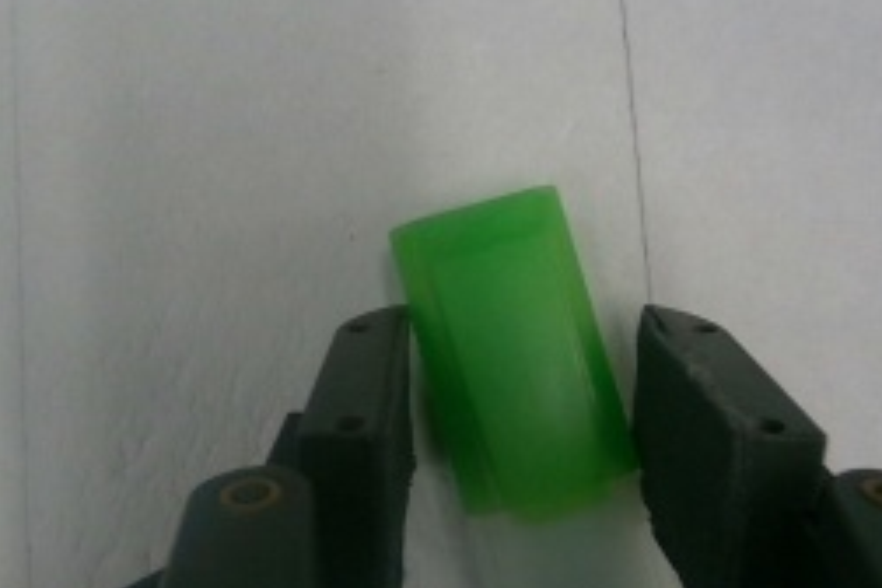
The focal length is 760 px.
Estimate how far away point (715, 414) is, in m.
0.07
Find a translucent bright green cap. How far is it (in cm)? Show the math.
Location: (505, 330)
Edges: (465, 209), (556, 517)
Apparent size = sqrt((556 - 465)^2 + (517 - 209)^2) = 321 px
Physical size: about 4.1 cm
Depth = focal length * physical size / apparent size = 760 * 4.1 / 321 = 9.7 cm
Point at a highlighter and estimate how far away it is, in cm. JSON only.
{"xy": [530, 435], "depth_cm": 9.6}
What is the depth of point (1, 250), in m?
0.11
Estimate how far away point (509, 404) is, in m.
0.10
